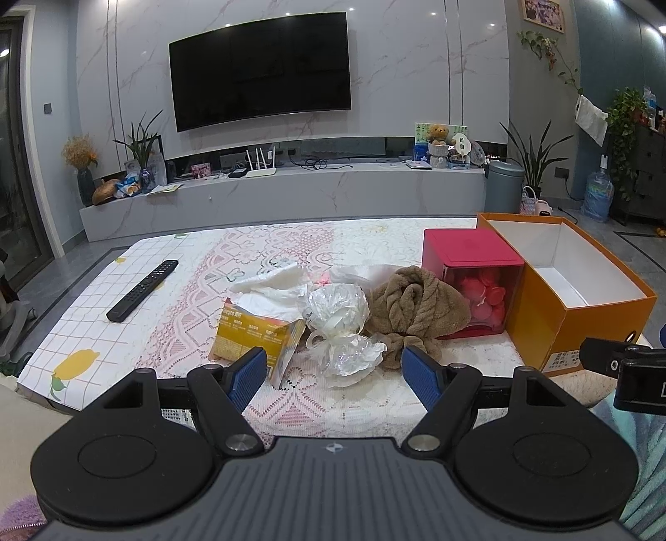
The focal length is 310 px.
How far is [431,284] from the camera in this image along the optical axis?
0.354 m

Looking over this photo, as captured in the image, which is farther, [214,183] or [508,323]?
[214,183]

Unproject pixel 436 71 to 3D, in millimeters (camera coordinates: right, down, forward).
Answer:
(675, -1373, 1629)

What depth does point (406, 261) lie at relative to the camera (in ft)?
1.933

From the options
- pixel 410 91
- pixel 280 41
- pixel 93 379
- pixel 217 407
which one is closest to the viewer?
pixel 217 407

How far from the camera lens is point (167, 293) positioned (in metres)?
0.536

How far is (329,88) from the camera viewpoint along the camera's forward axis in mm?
1646

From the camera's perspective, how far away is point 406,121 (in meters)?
1.829

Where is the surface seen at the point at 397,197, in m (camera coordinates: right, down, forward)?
(0.390, -0.514, 1.855)

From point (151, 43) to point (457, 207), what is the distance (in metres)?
2.496

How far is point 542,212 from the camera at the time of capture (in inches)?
55.18

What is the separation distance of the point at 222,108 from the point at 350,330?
6.376ft

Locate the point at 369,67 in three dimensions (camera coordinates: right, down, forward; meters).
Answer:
(0.223, -1.358, 1.640)

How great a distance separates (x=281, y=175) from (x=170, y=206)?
32.42 inches

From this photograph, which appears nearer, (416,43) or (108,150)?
(416,43)

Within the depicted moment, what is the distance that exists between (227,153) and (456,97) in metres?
1.633

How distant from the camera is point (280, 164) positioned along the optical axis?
77.99 inches

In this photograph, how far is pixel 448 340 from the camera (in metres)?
0.401

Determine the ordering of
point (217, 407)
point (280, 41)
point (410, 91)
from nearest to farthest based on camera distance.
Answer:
point (217, 407), point (280, 41), point (410, 91)

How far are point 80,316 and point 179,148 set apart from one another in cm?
185.8

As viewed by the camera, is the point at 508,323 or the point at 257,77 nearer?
the point at 508,323

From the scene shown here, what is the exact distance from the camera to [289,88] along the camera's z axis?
1.647 metres

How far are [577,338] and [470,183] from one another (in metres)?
1.747
